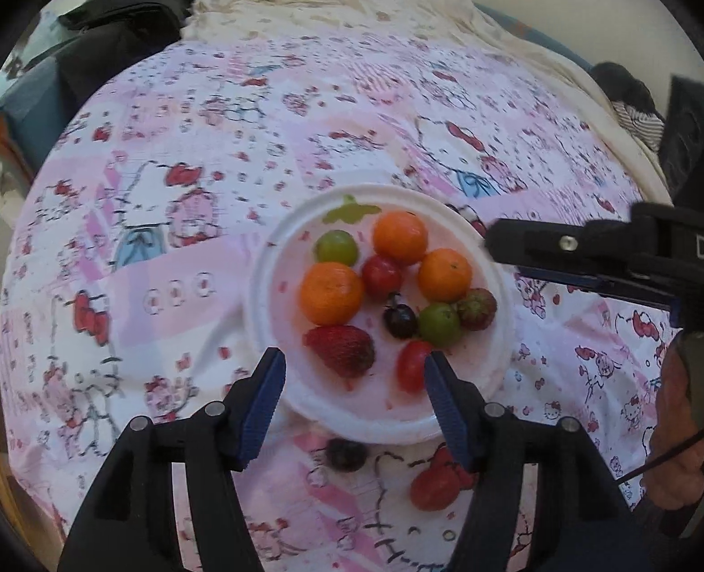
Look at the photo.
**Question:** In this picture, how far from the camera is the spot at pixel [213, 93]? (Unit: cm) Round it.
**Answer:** Roughly 28 cm.

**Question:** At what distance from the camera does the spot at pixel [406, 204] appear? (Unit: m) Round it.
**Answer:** Its depth is about 0.23 m.

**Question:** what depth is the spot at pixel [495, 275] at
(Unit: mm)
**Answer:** It's about 210 mm away.

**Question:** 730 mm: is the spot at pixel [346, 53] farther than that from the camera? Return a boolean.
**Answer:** False

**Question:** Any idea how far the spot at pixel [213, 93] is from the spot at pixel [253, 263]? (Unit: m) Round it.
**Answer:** 0.30 m or so.

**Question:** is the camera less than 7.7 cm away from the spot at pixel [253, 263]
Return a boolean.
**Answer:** False

